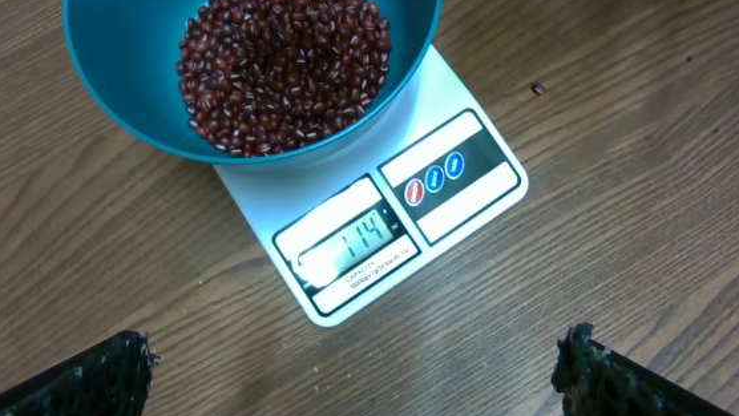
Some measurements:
How much farther from the viewer is the spot at pixel (x=527, y=136) than the spot at pixel (x=169, y=43) in mm? No need to be exact. Leave out the unit.
38

is the spot at pixel (x=84, y=241) closer than 380 millimetres to the camera
(yes/no)
Yes.

Estimate depth: the spot at pixel (x=505, y=35). Answer in mm. No need to be exact. Leave out the unit.
293

Which one's nearer, the spot at pixel (x=476, y=73) or the spot at pixel (x=370, y=75)?
spot at pixel (x=370, y=75)

Camera-to-spot at pixel (x=491, y=64) range in mm? No need to be exact. Leave out the unit.
288

What distance separates the spot at pixel (x=527, y=136) from the spot at pixel (x=476, y=73) in mm? No need to be exact. Leave out the unit.
53

How far is it from the spot at pixel (x=505, y=35) over to the spot at pixel (x=84, y=241) in mm? No need to be exact. Leave out the unit.
308

